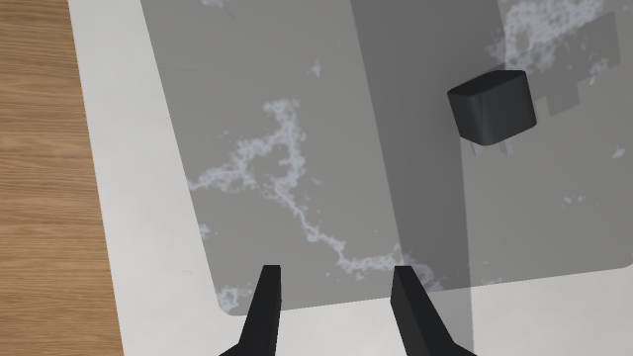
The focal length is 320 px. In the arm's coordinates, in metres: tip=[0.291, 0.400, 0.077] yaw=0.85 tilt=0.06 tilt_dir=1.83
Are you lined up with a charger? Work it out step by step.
Charger: at (493, 109)
Going straight down, the gripper lands at: (317, 172)
Offset right in the picture ≈ 0.104 m
Offset up in the picture ≈ 0.053 m
Picture right, in the arm's axes = (cos(yaw), sin(yaw)) = (cos(0.85), sin(0.85)) = (0.660, 0.751)
Picture up, in the arm's axes = (-sin(yaw), cos(yaw)) = (-0.751, 0.660)
Move = offset right × picture right + offset up × picture up = 0.104 × (0.660, 0.751) + 0.053 × (-0.751, 0.660) = (0.029, 0.113) m
Target = tip + move = (0.291, 0.400) + (0.029, 0.113) = (0.320, 0.513) m
Distance to move = √(0.029² + 0.113²) = 0.117 m
Lined up (within 0.02 m)? 0.117 ≥ 0.02, so no
